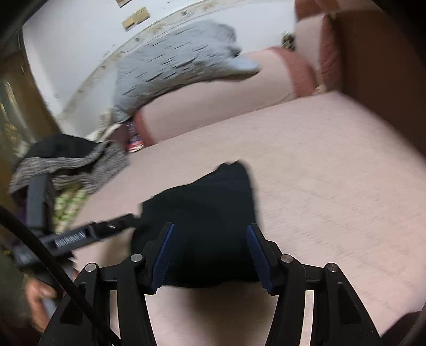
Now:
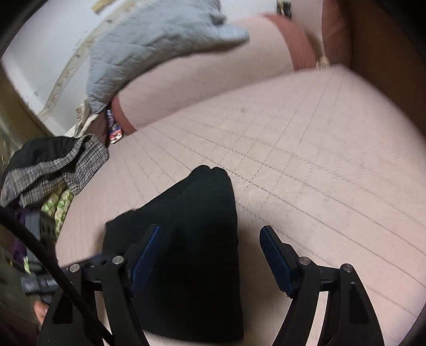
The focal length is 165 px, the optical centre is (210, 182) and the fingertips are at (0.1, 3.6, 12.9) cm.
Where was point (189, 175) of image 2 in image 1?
[212, 171]
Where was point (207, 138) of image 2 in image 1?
[223, 149]
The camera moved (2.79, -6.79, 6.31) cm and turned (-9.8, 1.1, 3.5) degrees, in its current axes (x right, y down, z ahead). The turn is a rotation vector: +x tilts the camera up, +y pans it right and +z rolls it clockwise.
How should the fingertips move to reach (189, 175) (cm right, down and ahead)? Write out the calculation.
Match in image 1: (212, 171)
Lens distortion: small
Without the rotation = (212, 171) rotated by (9.8, -1.1, -3.5) degrees = (207, 142)
Shift in y = 142 - 175 = -33 px
Pixels from centre = 142 - 182 = -40 px
Depth = (focal length · move down - pixels from centre · move ahead) / shift = (165 · (-6.79) - (-40) · 6.31) / (-33) = (-1120.35 - (-252.4)) / (-33) = -867.95 / (-33) = 26.3 cm
Right of the camera = (x - centre x) · depth / focal length = (189 - 210) · 26.3 / 165 = -3.3 cm
Down from the camera = (y - centre y) · depth / focal length = (175 - 182) · 26.3 / 165 = -1.1 cm
From the fingertips = (right, down, depth) - fingertips = (-3.3, -1.1, 26.3) - (0.1, 3.6, 12.9) = (-3.4, -4.7, 13.4) cm
Is that point where the fingertips would close? no
